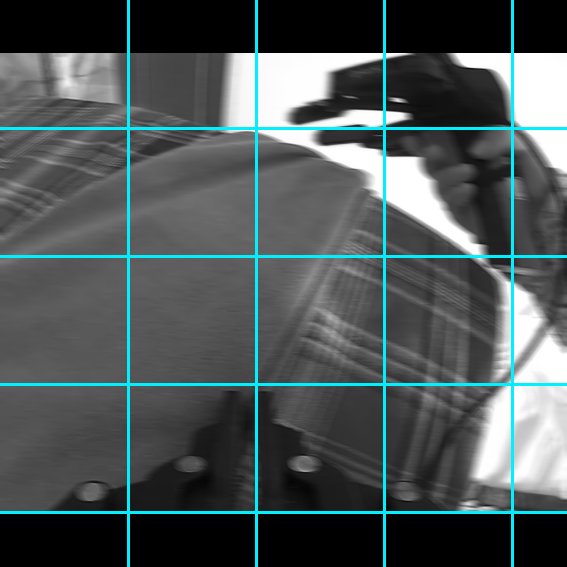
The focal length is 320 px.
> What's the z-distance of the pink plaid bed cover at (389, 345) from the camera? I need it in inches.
6.3 inches
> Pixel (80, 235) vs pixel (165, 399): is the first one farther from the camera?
yes
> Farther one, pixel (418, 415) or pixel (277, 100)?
pixel (277, 100)
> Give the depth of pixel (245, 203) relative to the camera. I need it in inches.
8.0 inches
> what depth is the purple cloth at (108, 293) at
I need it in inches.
5.4 inches
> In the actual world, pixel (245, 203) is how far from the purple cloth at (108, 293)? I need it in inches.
4.1 inches
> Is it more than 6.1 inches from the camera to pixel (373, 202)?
yes
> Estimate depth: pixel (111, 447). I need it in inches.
3.9 inches
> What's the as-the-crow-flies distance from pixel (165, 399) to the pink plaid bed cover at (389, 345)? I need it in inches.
4.5 inches
